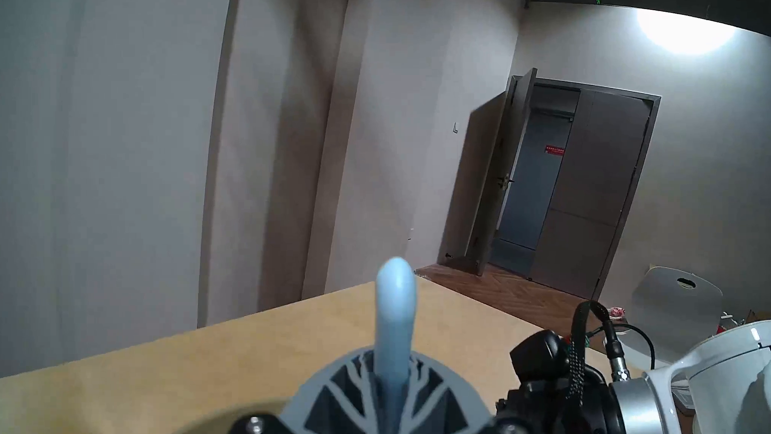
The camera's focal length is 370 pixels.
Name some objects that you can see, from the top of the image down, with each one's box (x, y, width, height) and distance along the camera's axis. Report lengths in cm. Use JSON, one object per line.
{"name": "ceiling light", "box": [637, 9, 98, 46], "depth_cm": 303.2}
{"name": "dark brown door", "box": [466, 68, 70, 207], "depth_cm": 399.3}
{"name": "dark brown door", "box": [530, 90, 121, 208], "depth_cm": 363.2}
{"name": "white plastic chair", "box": [618, 267, 105, 103], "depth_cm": 175.8}

